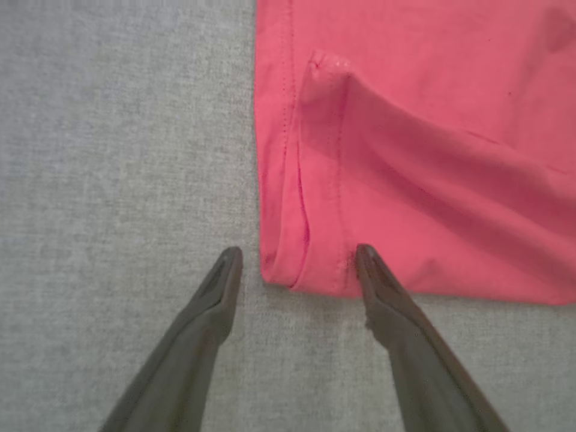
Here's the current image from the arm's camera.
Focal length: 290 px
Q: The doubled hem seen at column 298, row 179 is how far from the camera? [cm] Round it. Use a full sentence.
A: The range from the camera to the doubled hem seen at column 298, row 179 is 11 cm.
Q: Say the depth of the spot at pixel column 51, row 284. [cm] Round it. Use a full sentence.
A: The distance between the lens and the spot at pixel column 51, row 284 is 10 cm.
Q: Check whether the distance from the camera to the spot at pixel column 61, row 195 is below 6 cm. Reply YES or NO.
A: NO.
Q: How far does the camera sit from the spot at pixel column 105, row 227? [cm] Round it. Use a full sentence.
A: The distance between the lens and the spot at pixel column 105, row 227 is 10 cm.
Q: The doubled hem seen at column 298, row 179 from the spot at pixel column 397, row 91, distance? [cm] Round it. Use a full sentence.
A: The estimated distance from the spot at pixel column 397, row 91 to the doubled hem seen at column 298, row 179 is 7 cm.
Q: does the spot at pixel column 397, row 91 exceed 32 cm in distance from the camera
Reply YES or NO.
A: NO.
